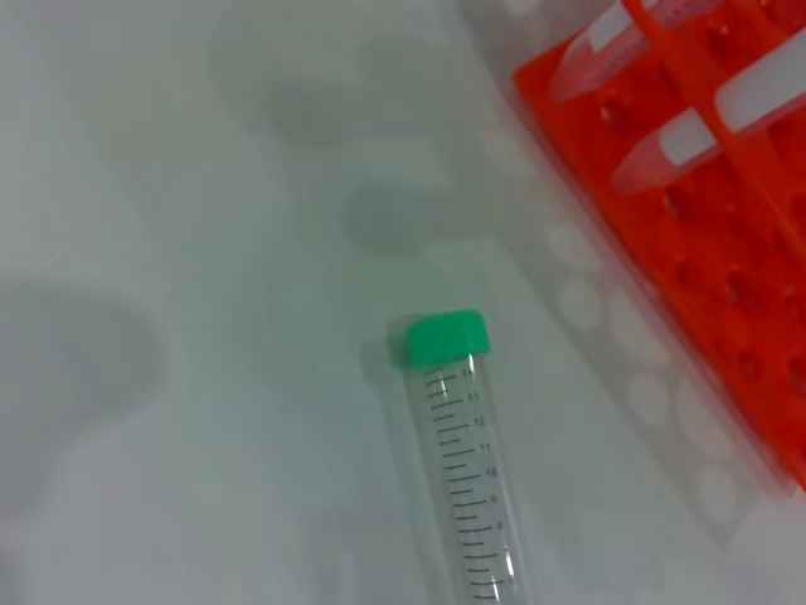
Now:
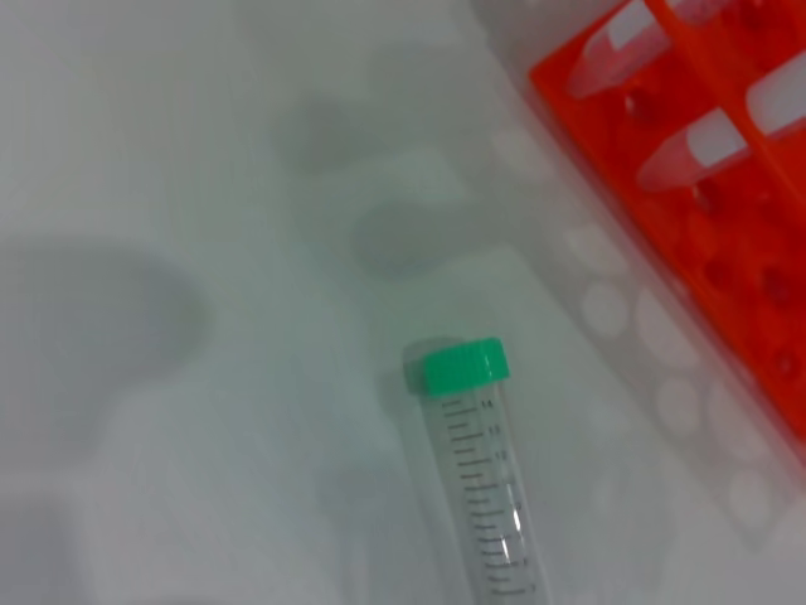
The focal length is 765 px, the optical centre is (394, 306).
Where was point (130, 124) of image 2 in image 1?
[132, 87]
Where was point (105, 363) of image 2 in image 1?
[94, 310]
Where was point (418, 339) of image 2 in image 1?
[402, 315]
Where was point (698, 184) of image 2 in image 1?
[668, 191]
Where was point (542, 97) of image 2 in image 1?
[524, 102]
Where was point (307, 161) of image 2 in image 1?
[301, 139]
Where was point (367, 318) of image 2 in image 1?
[352, 290]
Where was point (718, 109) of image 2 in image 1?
[689, 108]
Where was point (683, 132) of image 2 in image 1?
[655, 134]
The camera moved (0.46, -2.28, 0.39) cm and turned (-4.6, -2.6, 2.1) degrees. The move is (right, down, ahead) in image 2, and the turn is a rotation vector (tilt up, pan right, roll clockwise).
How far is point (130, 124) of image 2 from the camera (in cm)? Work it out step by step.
Match in image 1: (132, 87)
Lens distortion: small
Without the rotation = (132, 87) rotated by (4.6, 2.6, -2.1) degrees = (155, 32)
Parallax in y = 32 - 124 = -92 px
Pixels from centre = 32 - 306 = -274 px
Depth = (focal length * move down - pixels from centre * move ahead) / parallax = (765 * (-2.28) - (-274) * 0.39) / (-92) = (-1744.2 - (-106.86)) / (-92) = -1637.34 / (-92) = 17.8 cm
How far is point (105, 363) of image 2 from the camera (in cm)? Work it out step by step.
Match in image 1: (94, 310)
Lens distortion: small
Without the rotation = (94, 310) rotated by (4.6, 2.6, -2.1) degrees = (132, 259)
Parallax in y = 259 - 363 = -104 px
Pixels from centre = 259 - 306 = -47 px
Depth = (focal length * move down - pixels from centre * move ahead) / parallax = (765 * (-2.28) - (-47) * 0.39) / (-104) = (-1744.2 - (-18.33)) / (-104) = -1725.87 / (-104) = 16.6 cm
